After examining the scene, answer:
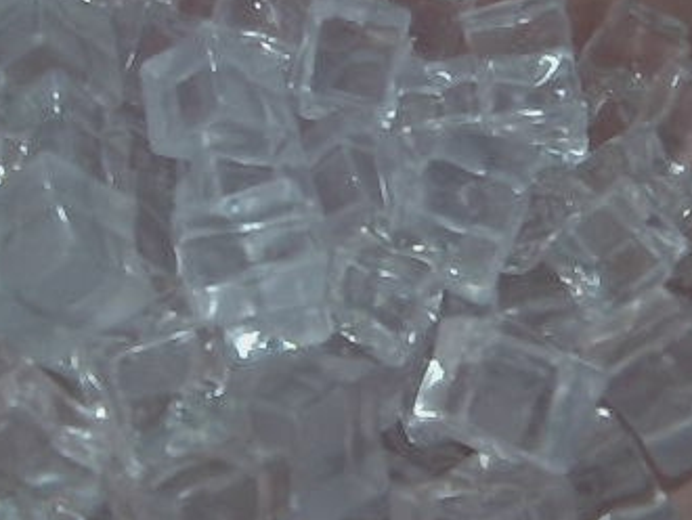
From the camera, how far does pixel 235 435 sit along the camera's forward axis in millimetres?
152

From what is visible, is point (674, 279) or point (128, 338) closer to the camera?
point (128, 338)

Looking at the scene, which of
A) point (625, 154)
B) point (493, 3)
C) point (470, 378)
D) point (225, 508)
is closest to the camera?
point (225, 508)

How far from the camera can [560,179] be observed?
19.3 cm

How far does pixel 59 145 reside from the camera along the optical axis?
0.166 m

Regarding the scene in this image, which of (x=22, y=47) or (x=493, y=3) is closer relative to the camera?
(x=22, y=47)

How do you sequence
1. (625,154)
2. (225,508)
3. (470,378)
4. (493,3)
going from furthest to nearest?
(493,3) > (625,154) > (470,378) > (225,508)

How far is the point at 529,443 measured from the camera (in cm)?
16.6

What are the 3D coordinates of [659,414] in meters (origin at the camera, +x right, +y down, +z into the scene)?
(0.055, 0.027, 0.173)

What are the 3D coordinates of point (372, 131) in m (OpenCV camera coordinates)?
(0.005, -0.025, 0.191)

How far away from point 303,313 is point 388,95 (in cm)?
5.4

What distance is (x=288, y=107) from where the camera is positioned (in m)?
0.189

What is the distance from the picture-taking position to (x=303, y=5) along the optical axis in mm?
198

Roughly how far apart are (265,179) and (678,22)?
0.101 meters

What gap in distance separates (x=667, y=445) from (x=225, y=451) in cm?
7.7

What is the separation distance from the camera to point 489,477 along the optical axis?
16.2cm

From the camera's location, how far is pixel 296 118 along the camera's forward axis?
190mm

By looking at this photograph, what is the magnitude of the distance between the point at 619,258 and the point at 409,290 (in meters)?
0.041

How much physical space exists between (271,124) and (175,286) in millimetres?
40

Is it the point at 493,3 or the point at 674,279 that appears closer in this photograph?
the point at 674,279

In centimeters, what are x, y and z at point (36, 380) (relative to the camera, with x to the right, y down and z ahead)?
(-4.6, 1.8, 14.6)

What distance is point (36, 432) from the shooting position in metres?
0.141

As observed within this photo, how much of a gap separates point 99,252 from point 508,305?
0.074m
